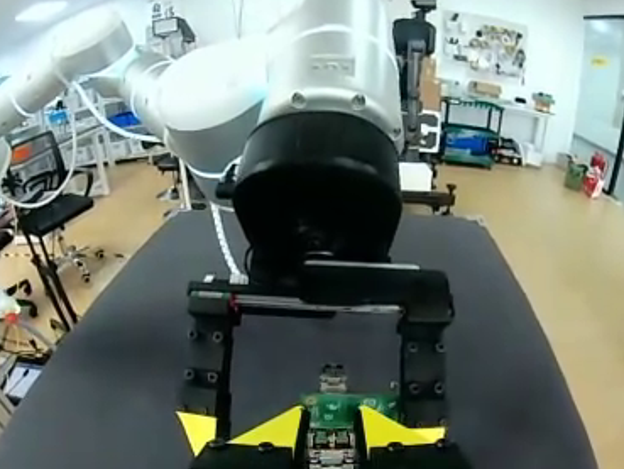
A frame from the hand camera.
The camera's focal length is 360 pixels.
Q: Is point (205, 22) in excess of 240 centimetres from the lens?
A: yes
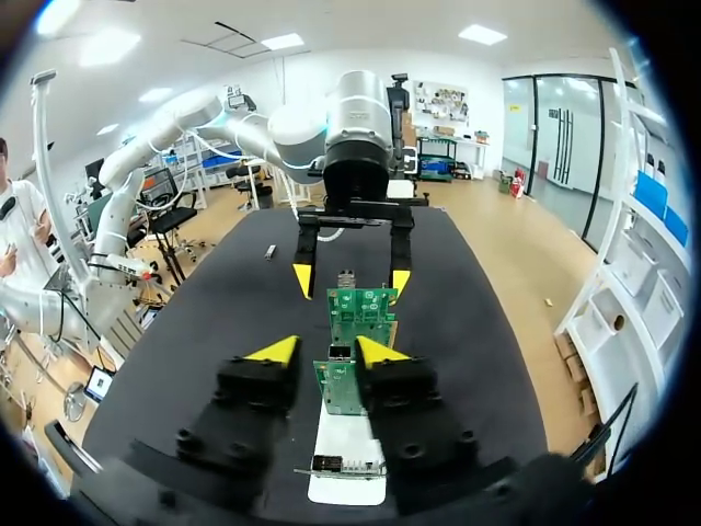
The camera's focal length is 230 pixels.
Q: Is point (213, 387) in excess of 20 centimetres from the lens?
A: yes
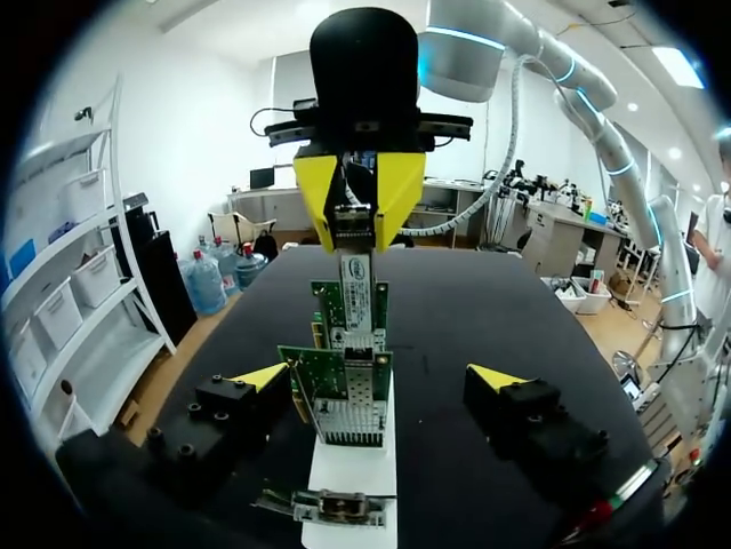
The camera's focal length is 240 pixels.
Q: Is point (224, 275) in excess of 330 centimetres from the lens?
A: no
